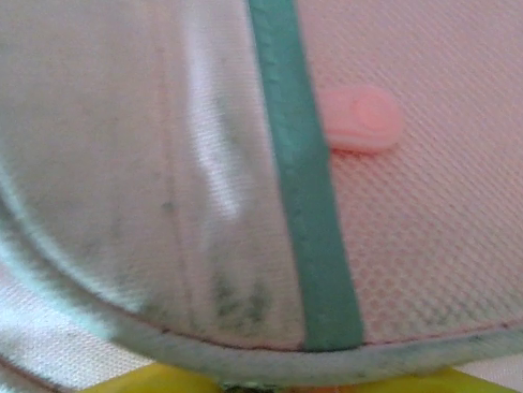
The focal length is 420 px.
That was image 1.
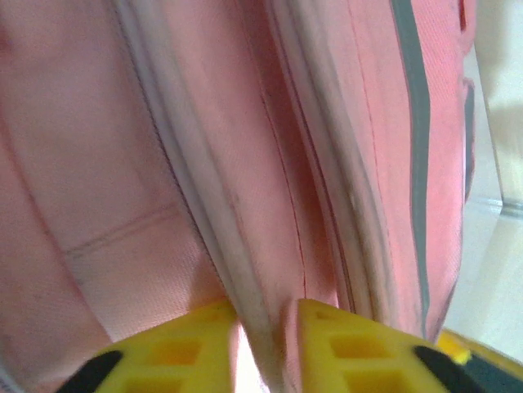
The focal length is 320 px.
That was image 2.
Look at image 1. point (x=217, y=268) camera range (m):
0.070
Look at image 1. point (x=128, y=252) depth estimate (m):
0.069
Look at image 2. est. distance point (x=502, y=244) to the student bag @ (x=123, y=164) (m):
0.890
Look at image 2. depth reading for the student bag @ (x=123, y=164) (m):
0.085
